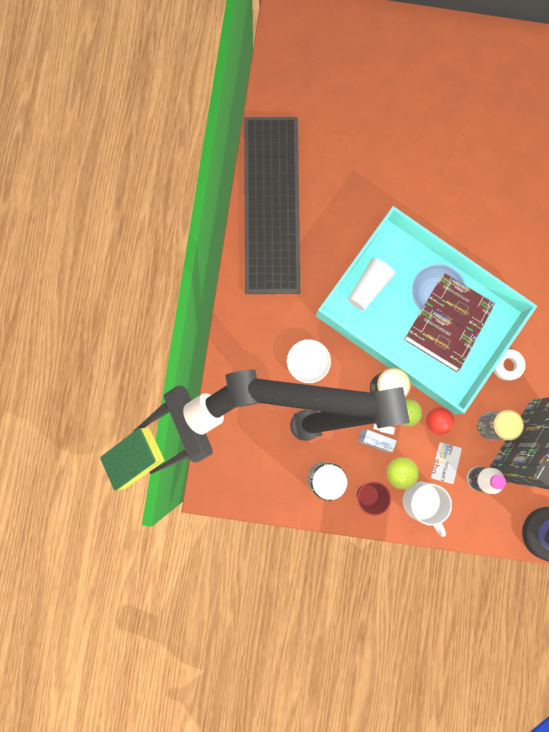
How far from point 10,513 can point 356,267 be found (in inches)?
59.35

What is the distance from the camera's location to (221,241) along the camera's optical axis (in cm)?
190.7

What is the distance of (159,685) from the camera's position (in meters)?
2.29

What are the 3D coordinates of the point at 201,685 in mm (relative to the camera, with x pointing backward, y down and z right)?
(-2289, 1074, -246)

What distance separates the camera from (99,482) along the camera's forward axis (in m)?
2.35

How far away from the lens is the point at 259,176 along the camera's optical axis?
1.63 meters

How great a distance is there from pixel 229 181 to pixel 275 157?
29.8cm

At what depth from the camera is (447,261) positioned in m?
1.63

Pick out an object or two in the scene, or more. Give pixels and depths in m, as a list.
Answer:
- bowl [309,361]: 1.595 m
- bottle [486,480]: 1.469 m

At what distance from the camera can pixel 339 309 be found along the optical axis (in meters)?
1.61

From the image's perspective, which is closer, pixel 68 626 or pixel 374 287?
pixel 374 287

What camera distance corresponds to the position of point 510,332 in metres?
1.58

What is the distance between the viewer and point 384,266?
155.8 cm

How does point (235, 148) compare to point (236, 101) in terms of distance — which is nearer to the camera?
point (236, 101)

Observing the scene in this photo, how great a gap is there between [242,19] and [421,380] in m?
0.97

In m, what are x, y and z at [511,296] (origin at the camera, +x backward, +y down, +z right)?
(-1.574, -0.161, 0.548)

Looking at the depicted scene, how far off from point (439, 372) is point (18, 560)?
62.69 inches

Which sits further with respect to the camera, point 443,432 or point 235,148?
point 235,148
